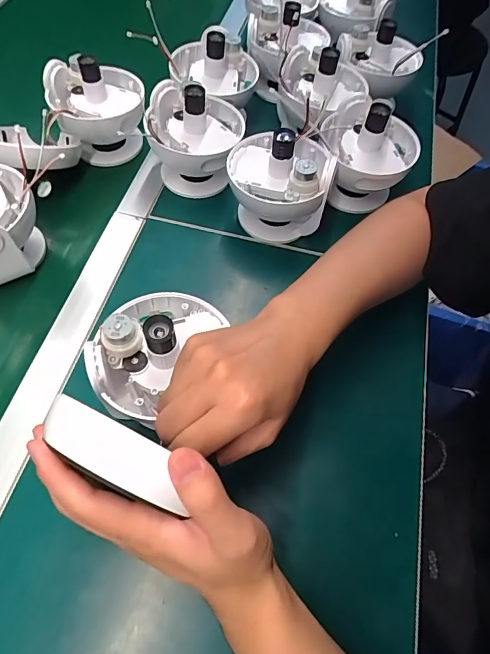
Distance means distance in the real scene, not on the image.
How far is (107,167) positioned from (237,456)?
1.478 ft

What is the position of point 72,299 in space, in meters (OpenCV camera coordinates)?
(-0.199, -0.031, 0.486)

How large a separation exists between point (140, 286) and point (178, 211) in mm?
116

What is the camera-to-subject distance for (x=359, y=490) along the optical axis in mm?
374

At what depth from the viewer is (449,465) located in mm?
472

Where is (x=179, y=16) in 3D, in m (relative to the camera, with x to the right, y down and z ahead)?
(-0.126, -0.602, 0.815)

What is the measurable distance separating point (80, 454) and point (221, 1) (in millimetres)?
905

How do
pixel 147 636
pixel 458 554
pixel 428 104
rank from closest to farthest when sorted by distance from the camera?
1. pixel 147 636
2. pixel 458 554
3. pixel 428 104

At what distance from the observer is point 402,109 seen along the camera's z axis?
658 mm

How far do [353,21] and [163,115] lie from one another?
368 mm

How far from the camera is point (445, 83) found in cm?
131.6

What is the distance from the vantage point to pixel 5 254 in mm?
418

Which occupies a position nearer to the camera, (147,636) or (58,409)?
(58,409)

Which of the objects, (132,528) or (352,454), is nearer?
(132,528)

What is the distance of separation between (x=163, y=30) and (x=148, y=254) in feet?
2.07

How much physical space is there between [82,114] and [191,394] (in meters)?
0.42

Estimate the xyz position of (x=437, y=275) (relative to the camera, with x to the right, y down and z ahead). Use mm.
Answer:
(179, -48, 391)

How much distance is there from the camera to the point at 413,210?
1.359 feet

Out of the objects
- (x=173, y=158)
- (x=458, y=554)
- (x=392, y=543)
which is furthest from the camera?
(x=173, y=158)

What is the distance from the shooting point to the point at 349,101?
0.50 meters

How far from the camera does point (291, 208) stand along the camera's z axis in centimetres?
44.6

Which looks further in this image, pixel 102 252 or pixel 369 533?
pixel 102 252

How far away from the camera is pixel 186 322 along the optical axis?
14.92 inches
